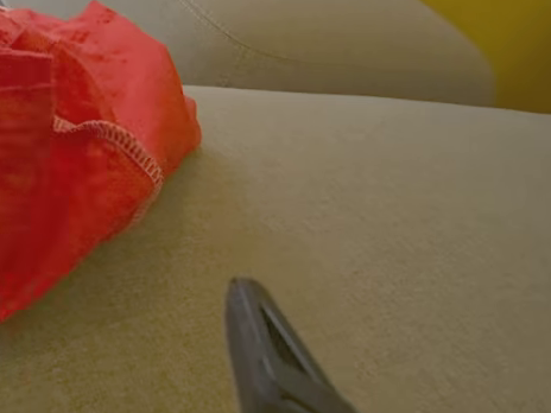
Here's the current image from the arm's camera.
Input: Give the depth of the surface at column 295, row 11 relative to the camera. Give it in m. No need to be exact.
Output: That's 0.67 m.
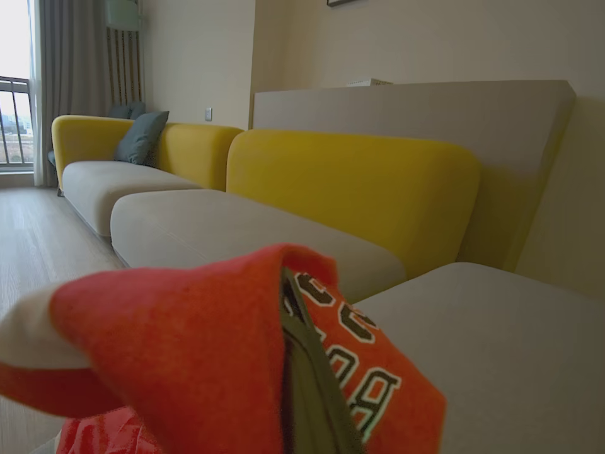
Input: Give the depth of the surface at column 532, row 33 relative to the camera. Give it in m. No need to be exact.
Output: That's 1.26 m.
